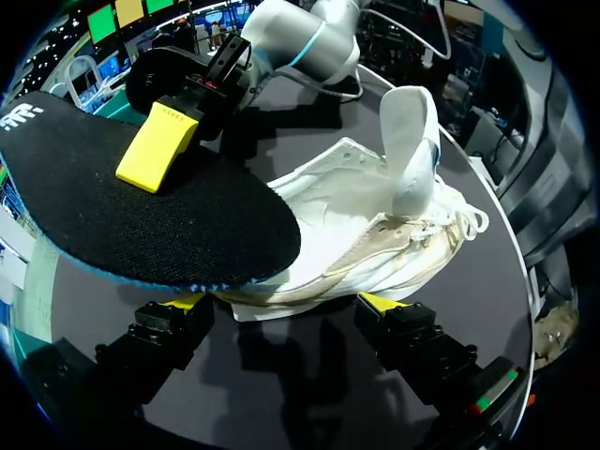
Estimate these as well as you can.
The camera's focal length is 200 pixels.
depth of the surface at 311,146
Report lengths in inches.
11.7 inches
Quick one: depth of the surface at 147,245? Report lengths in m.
0.052 meters
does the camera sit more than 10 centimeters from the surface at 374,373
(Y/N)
Y
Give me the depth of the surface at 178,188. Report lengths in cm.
7.4 centimeters
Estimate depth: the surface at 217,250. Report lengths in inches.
2.7 inches
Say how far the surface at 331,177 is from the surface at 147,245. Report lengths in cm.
11.8 centimeters
